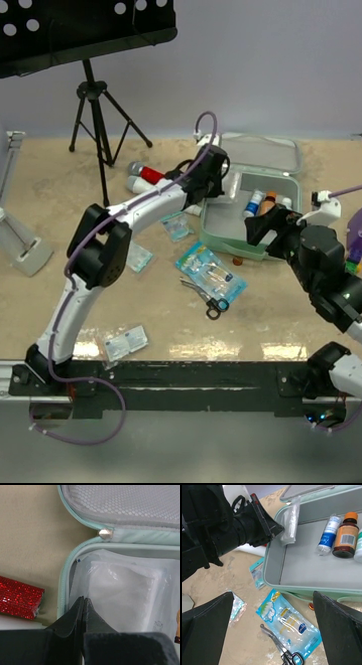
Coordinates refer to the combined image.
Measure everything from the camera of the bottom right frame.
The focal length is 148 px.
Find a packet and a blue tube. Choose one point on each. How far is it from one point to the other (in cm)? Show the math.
Packet: pixel (290, 520), depth ~ 34.3 cm
Blue tube: pixel (329, 534), depth ~ 34.7 cm
Offset in the image plane ~ 9.8 cm
Depth offset = 34.7 - 34.3 = 0.4 cm
Distance = sqrt(offset in the image plane**2 + depth offset**2) = sqrt(9.8**2 + 0.4**2) = 9.8 cm
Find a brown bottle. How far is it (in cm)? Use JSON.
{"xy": [345, 539], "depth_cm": 30.9}
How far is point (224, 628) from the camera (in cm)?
12.3
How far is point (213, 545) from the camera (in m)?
0.241
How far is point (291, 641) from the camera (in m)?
0.351
